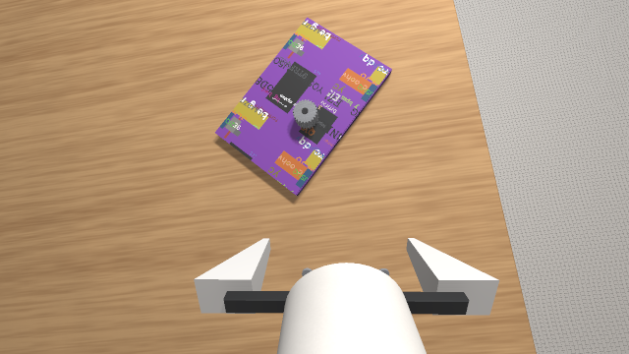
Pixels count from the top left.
Question: Tell me the distance from the camera to the book @ (292, 80). (Unit: millimeters) Answer in a sentence.
Answer: The distance from the camera to the book @ (292, 80) is 304 mm.

Question: farther from camera: the spot at pixel (16, 316) or the spot at pixel (526, 334)? Answer in a sentence.
Answer: Of the spot at pixel (16, 316) and the spot at pixel (526, 334), the one sitting further away is the spot at pixel (16, 316).

Question: How much distance separates the camera from the gear @ (308, 118), in millimeters? Answer in a sentence.
Answer: From where the picture was taken, the gear @ (308, 118) is about 275 mm away.

Question: Estimate how far from the lens the spot at pixel (496, 242) is. (Unit: millimeters) Answer in a sentence.
Answer: The estimated depth of the spot at pixel (496, 242) from the camera is 264 mm.

Question: Calculate the distance from the gear @ (308, 118) to the book @ (292, 80). (Unit: millimeters) Answer in a sentence.
Answer: The Euclidean distance from the gear @ (308, 118) to the book @ (292, 80) measures 62 mm.

Question: Can you measure the spot at pixel (19, 301) to the spot at pixel (16, 316), in millimeters? Answer in a sentence.
Answer: A straight line from the spot at pixel (19, 301) to the spot at pixel (16, 316) would be 16 mm long.

